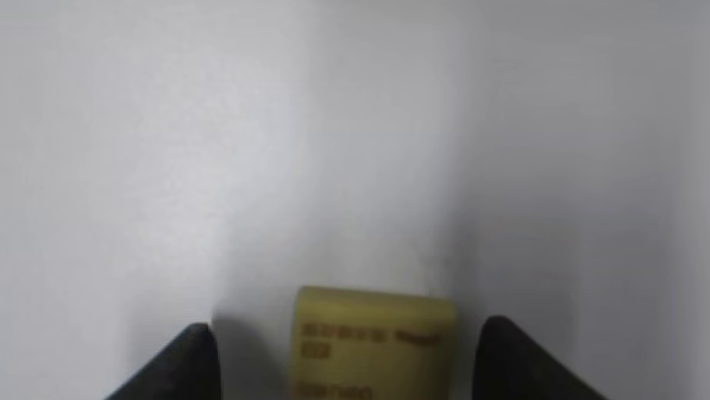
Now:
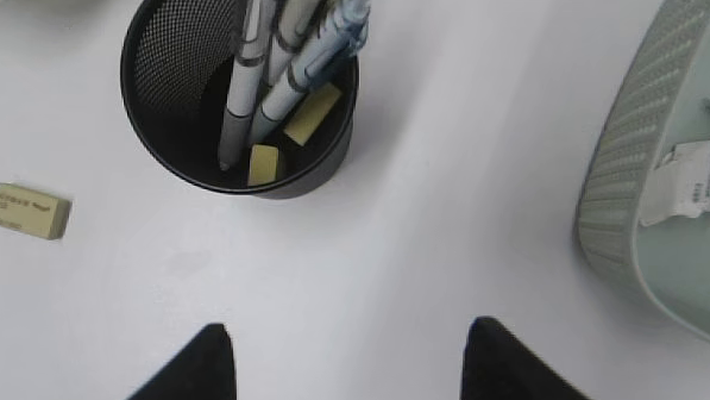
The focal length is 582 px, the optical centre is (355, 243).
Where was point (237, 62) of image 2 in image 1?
out of view
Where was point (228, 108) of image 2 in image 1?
out of view
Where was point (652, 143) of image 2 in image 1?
out of view
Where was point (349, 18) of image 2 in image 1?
out of view
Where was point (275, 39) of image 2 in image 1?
out of view
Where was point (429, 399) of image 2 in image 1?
out of view
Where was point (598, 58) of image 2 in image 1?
out of view
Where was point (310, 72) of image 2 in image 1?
out of view
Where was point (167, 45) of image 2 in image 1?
out of view
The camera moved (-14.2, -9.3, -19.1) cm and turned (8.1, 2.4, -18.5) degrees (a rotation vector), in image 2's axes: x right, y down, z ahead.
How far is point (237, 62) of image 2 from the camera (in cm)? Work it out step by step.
Same point in image 1: out of view, so can't triangulate
Depth: about 22.3 cm
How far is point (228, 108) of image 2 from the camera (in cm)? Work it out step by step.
Same point in image 1: out of view, so can't triangulate
Depth: about 25.0 cm
